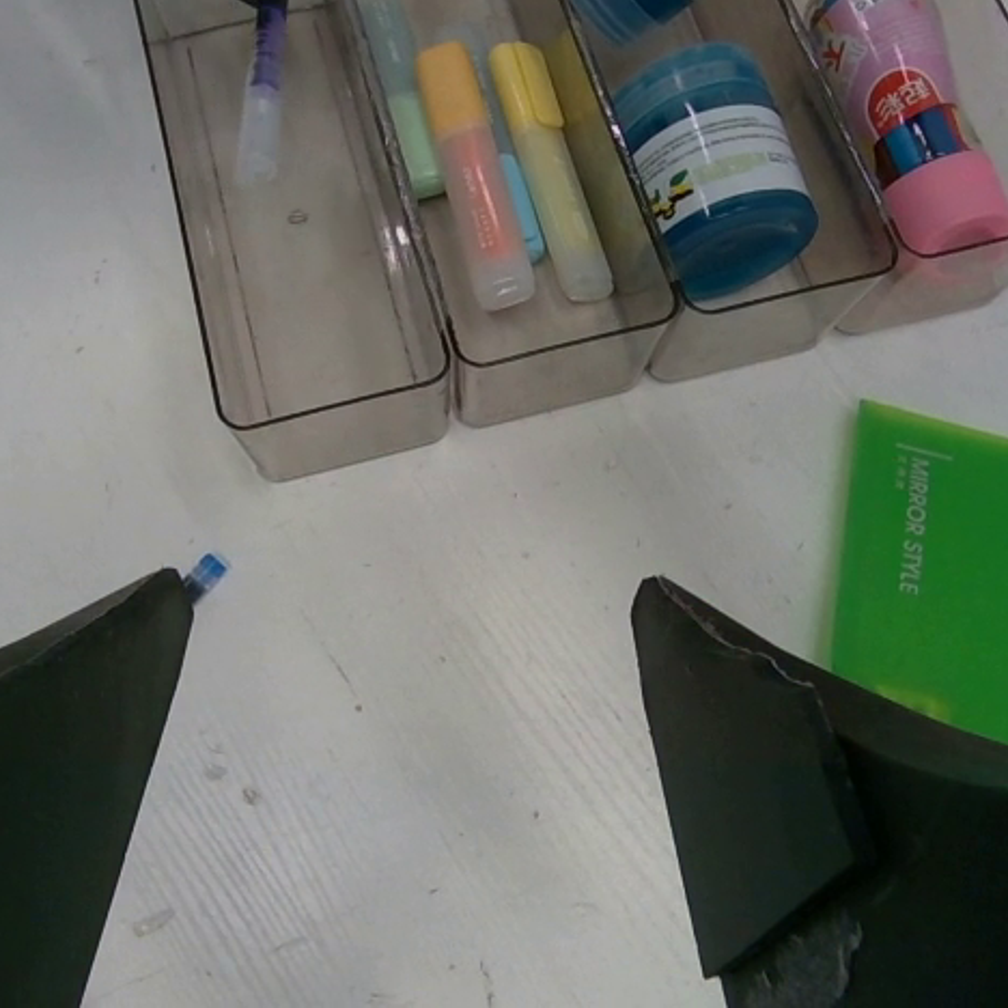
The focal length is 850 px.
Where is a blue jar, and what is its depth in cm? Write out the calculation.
Pixel: (698, 119)
Endpoints: (675, 55), (759, 279)
Span in the image = sqrt((759 - 675)^2 + (279 - 55)^2) = 239 px
Real span: about 8.8 cm
Depth = focal length * real span / span in the image = 850 * 8.8 / 239 = 31.3 cm
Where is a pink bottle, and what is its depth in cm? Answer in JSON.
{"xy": [877, 22], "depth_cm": 33.1}
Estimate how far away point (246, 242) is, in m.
0.356
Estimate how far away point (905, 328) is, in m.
0.345
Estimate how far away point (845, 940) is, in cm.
7.3
